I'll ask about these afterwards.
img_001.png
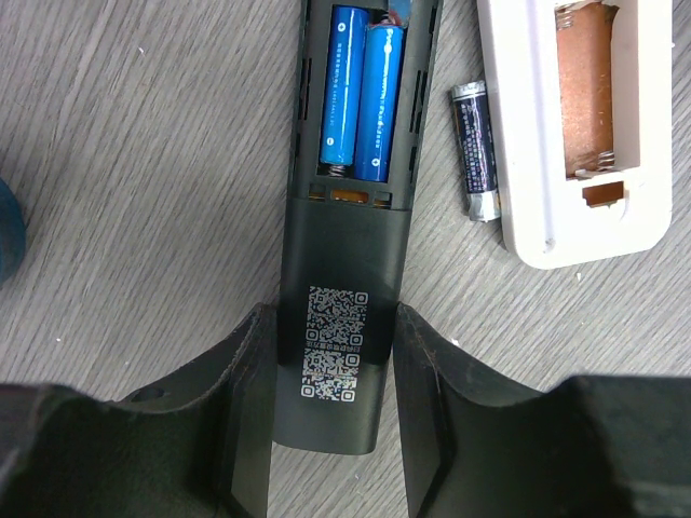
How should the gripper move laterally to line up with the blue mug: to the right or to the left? left
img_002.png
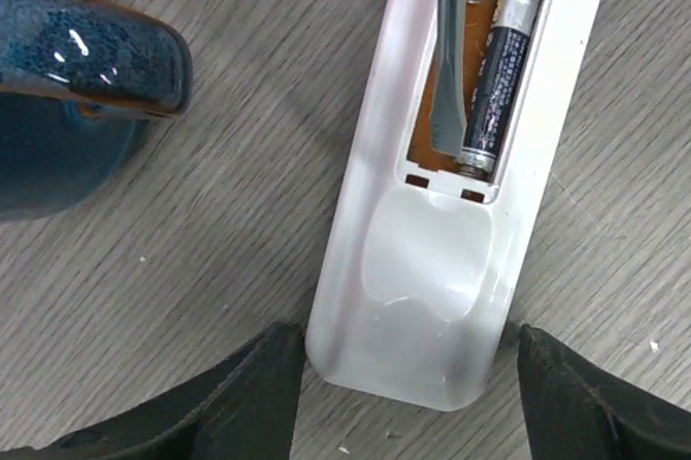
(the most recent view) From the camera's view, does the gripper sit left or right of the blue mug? right
